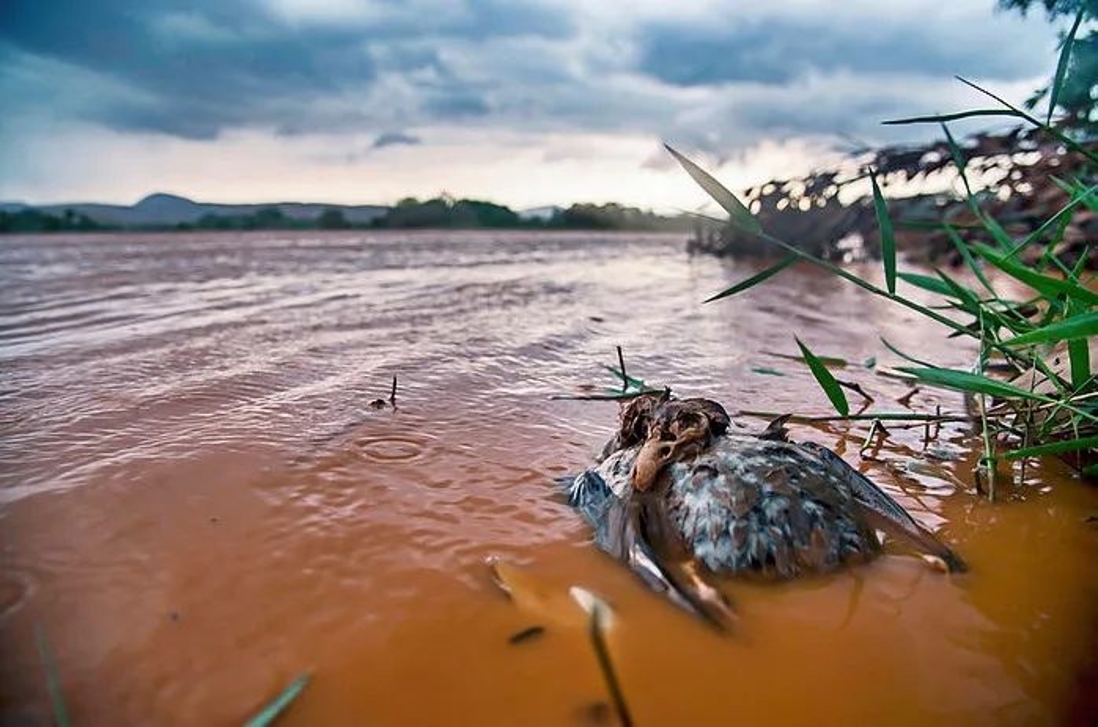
**Question:** What would you say the width of the dead bird at (x=732, y=504) is? Use m. Leave out the unit.
**Answer:** 0.136

**Question:** Taking depth into account, what's the distance between the dead bird at (x=732, y=504) and the green grass blade at (x=971, y=383)? Use m. Leave out the unit.
**Answer:** 0.185

**Question:** What's the grasp width for the green grass blade at (x=971, y=383)? Use m. Leave out the unit.
**Answer:** 0.012

**Question:** Could you estimate how far the dead bird at (x=732, y=504) is from the camera? Use m. Leave out the unit.
**Answer:** 0.501

**Question:** Measure longest side of the green grass blade at (x=971, y=383). Use m. Leave out the unit.
**Answer:** 0.105

